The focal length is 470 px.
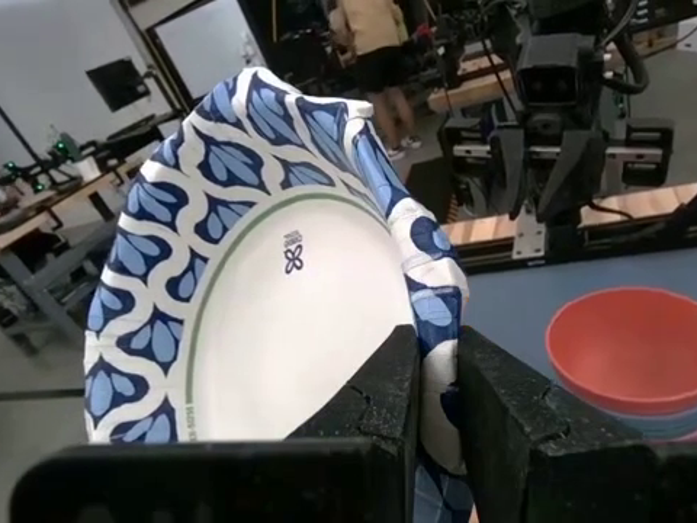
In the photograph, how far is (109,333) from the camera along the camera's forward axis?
20.7 cm

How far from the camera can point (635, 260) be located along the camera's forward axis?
66.2cm

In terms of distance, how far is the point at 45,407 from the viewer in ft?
9.638

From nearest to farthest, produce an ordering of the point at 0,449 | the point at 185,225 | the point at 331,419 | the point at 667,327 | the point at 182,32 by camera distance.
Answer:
1. the point at 331,419
2. the point at 185,225
3. the point at 667,327
4. the point at 0,449
5. the point at 182,32

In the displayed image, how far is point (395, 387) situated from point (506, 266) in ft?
2.417

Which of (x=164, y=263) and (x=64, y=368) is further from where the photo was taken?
(x=64, y=368)

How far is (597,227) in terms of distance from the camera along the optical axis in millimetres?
726

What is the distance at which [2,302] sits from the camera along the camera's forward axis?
3.755 meters

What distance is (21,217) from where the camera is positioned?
10.806ft

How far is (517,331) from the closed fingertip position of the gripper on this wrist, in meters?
0.576

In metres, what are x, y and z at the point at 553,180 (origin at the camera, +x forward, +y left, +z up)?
(0.367, -0.166, 0.065)

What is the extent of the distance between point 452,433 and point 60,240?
12.683 ft

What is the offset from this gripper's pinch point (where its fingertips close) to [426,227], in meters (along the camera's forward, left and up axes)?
(0.002, 0.002, 0.028)

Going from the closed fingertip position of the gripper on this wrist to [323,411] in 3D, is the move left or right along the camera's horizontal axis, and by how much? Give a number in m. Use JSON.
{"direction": "left", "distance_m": 0.024}

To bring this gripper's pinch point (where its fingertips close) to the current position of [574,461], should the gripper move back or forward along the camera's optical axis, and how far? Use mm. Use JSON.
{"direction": "back", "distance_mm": 58}

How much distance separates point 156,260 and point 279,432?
93 mm

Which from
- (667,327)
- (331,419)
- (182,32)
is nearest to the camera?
(331,419)

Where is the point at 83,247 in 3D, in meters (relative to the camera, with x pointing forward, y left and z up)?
(3.290, 1.758, 0.091)

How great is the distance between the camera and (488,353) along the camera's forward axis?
0.088 meters

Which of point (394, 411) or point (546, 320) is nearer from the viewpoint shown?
point (394, 411)

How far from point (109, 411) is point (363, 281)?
0.120 metres

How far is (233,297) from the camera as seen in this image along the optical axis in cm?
21.9

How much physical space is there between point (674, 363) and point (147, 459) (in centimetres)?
50.8

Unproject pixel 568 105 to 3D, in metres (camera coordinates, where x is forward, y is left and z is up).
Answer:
(0.375, -0.183, 0.130)

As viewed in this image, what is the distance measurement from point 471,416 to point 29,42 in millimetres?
5394

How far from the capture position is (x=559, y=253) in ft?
2.345
